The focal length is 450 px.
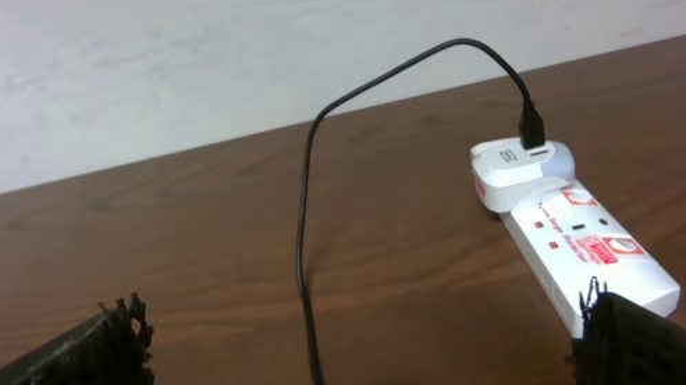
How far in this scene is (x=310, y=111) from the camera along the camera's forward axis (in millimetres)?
622

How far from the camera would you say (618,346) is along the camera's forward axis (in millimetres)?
83

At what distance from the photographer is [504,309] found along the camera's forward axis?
0.295 meters

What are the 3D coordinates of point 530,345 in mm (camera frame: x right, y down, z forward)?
(112, 91, 270)

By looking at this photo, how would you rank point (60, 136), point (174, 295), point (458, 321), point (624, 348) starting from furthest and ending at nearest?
point (60, 136), point (174, 295), point (458, 321), point (624, 348)

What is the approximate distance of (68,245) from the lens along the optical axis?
49.7cm

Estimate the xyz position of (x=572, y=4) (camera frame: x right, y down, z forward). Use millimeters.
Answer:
(293, -240, 560)

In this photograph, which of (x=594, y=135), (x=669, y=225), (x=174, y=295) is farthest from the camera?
(x=594, y=135)

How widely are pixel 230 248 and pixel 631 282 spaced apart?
0.316m

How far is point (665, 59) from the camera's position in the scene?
538mm

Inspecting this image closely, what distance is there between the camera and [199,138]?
0.636 metres

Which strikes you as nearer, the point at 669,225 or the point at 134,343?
the point at 134,343

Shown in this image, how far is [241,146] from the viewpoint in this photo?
0.606 metres

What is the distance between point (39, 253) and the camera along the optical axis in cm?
49.8

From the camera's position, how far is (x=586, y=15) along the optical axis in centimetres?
56.9

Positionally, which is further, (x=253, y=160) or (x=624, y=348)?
(x=253, y=160)

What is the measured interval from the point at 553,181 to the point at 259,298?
9.37 inches

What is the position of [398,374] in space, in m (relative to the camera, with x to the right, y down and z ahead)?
(0.034, 0.110, 0.275)

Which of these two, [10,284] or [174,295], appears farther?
[10,284]

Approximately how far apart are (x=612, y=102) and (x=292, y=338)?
0.419 metres

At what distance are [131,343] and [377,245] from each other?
29.3 centimetres

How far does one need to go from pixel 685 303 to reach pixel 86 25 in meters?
0.649

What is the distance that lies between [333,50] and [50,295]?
0.411 m
